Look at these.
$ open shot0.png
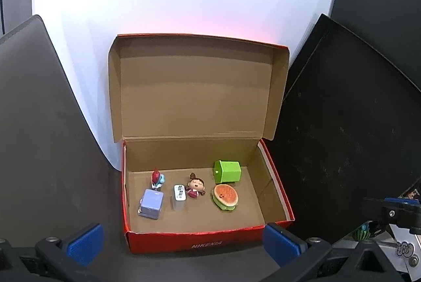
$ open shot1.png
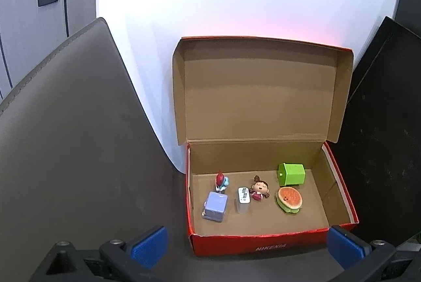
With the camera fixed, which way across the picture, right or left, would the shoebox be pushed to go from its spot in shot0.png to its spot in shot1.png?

Right

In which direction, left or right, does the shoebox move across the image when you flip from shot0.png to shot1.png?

Right

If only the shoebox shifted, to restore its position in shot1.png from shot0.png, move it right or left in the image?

Right

